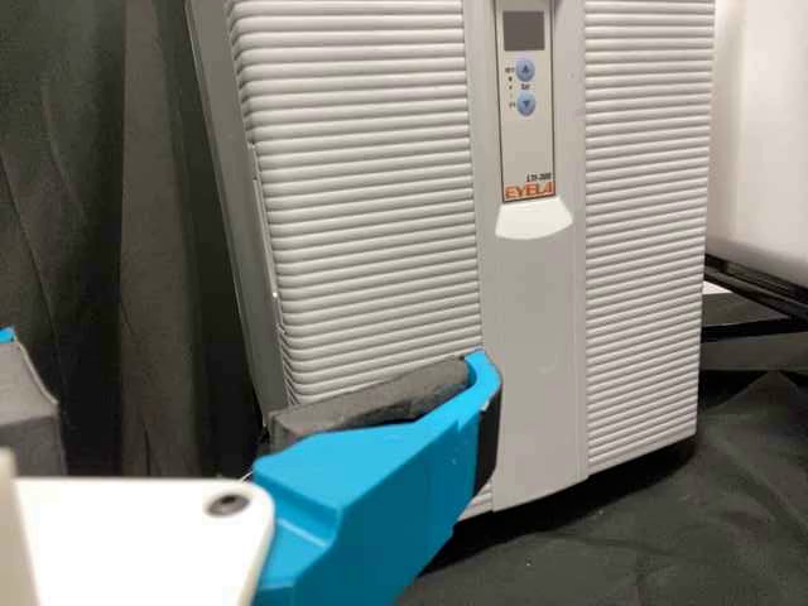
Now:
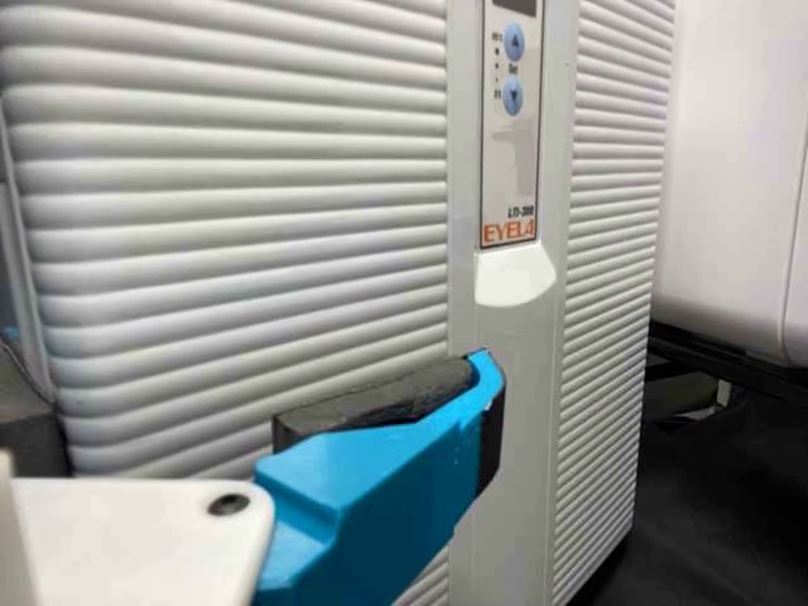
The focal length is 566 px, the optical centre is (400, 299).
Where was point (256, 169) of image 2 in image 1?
[352, 167]
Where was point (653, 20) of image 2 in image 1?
[681, 20]
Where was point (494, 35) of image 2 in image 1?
[507, 69]
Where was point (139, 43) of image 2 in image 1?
[297, 117]
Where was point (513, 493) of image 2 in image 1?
[539, 366]
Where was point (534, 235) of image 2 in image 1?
[553, 192]
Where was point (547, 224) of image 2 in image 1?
[564, 184]
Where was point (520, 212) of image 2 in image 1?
[538, 178]
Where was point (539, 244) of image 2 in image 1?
[558, 198]
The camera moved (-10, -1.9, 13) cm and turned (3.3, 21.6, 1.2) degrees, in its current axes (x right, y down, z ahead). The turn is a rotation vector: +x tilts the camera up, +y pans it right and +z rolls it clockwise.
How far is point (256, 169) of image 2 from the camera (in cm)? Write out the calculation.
Same point in image 1: (352, 167)
Lens distortion: small
With the camera's turn undone = (352, 167) rotated by (-3.3, -21.6, -1.2) degrees = (118, 192)
Parallax in x = 118 − 256 = -138 px
Pixels from centre = 118 − 400 = -282 px
Depth = (focal length × move right − pixels from centre × move ahead) ÷ parallax = (566 × (-10) − (-282) × 13) ÷ (-138) = (-5660 − (-3666)) ÷ (-138) = -1994 ÷ (-138) = 14.4 cm
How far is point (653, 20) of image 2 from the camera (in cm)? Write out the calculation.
Same point in image 1: (681, 20)
Lens distortion: small
With the camera's turn undone = (681, 20) rotated by (-3.3, -21.6, -1.2) degrees = (439, 82)
Parallax in x = 439 − 653 = -214 px
Pixels from centre = 439 − 400 = 39 px
Depth = (focal length × move right − pixels from centre × move ahead) ÷ parallax = (566 × (-10) − 39 × 13) ÷ (-214) = (-5660 − 507) ÷ (-214) = -6167 ÷ (-214) = 28.8 cm
